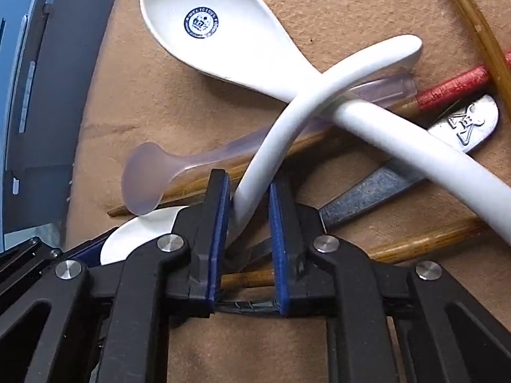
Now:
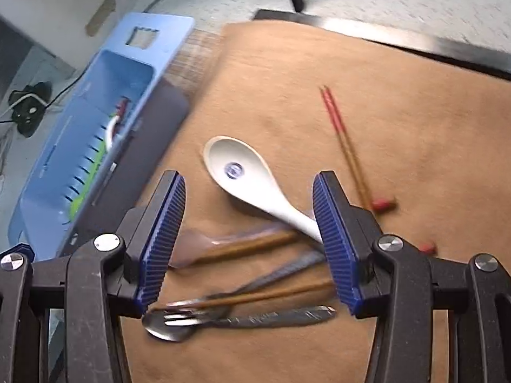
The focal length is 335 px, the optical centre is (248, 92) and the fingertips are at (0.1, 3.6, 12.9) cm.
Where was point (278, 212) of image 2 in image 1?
[294, 94]
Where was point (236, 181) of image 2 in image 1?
[207, 41]
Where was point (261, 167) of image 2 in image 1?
[252, 6]
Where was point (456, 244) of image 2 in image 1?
out of view
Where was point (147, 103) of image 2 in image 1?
out of view
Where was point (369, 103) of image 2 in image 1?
out of view
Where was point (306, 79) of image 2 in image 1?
out of view
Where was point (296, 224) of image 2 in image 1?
[333, 115]
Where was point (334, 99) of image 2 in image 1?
out of view
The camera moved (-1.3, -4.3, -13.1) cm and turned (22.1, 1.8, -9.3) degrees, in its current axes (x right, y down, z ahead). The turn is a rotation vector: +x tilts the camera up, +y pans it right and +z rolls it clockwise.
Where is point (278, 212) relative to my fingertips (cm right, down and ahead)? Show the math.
Match in image 1: (294, 94)
Lens distortion: too large to triangulate
Depth by eye ≈ 23.3 cm
Right of the camera ≈ 2.2 cm
Down from the camera ≈ 8.7 cm
Offset = (right, down, depth) - fingertips = (2.2, 8.7, 23.3) - (0.1, 3.6, 12.9) = (2.1, 5.1, 10.4) cm
If I closed now, would that point be between the fingertips? no
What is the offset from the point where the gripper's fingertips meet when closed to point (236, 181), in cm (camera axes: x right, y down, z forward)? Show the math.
Match in image 1: (207, 41)
Lens distortion: small
Corrected for the turn = (207, 41) rotated by (-22.1, -1.8, 9.3) degrees = (194, 164)
Shift in x = 194 - 236 = -42 px
Pixels from centre = 194 - 248 = -54 px
Depth = (focal length * move right - pixels from centre * move ahead) / shift = (335 * (-1.3) - (-54) * (-13.1)) / (-42) = (-435.5 - 707.4) / (-42) = -1142.9 / (-42) = 27.2 cm
Right of the camera = (x - centre x) * depth / focal length = (236 - 248) * 27.2 / 335 = -1.0 cm
Down from the camera = (y - centre y) * depth / focal length = (181 - 92) * 27.2 / 335 = 7.2 cm
Offset = (right, down, depth) - fingertips = (-1.0, 7.2, 27.2) - (0.1, 3.6, 12.9) = (-1.1, 3.6, 14.3) cm
If I closed now, would that point be between the fingertips? no
